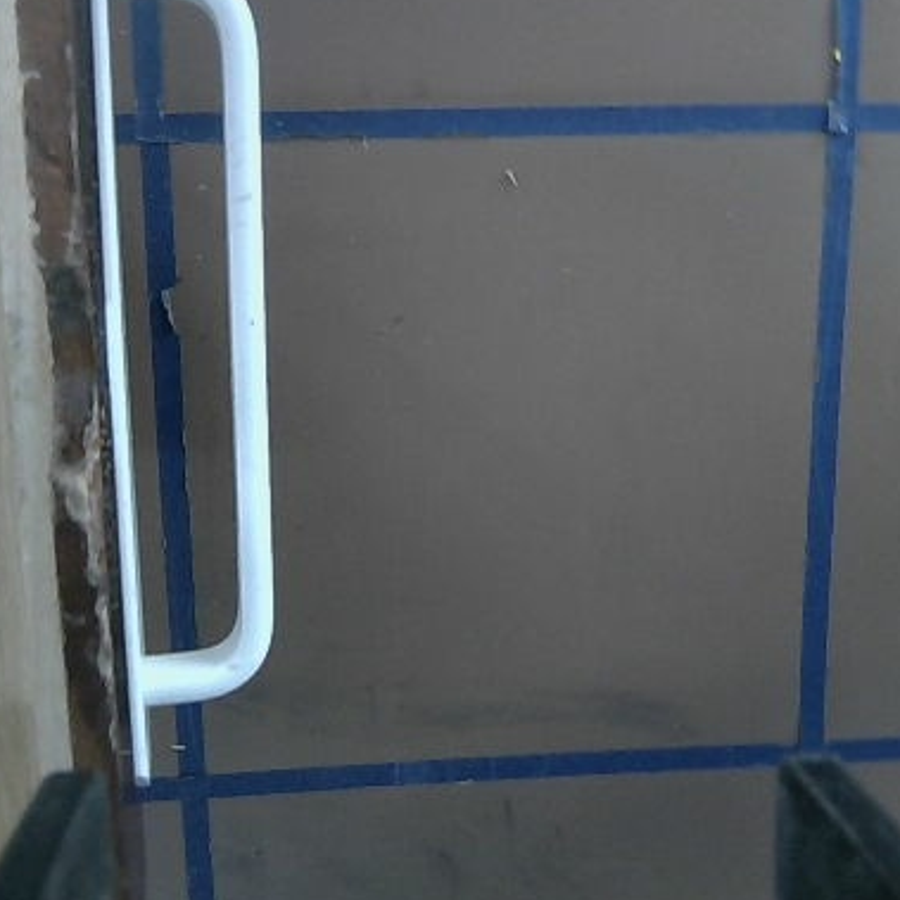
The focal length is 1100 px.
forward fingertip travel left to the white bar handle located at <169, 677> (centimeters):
9
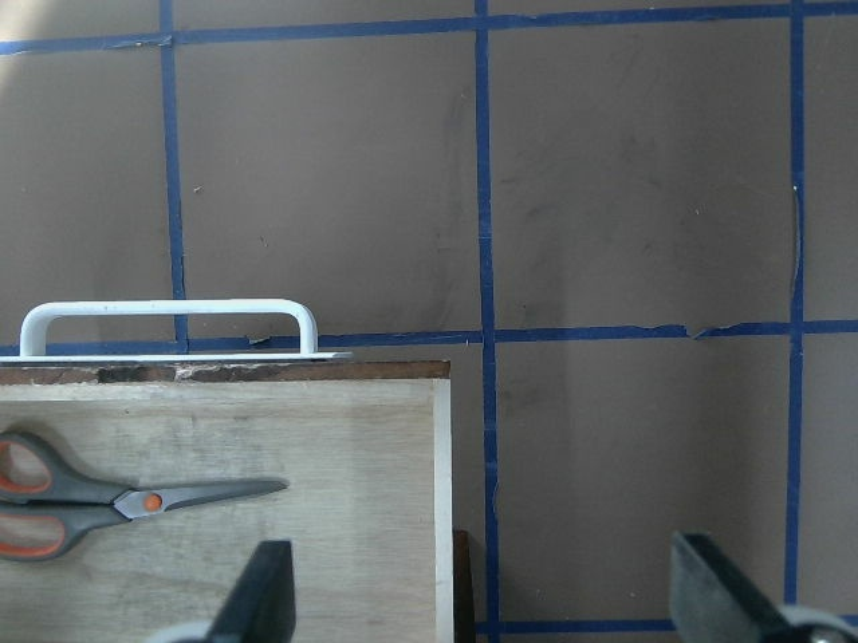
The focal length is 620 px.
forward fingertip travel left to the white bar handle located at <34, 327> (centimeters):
19
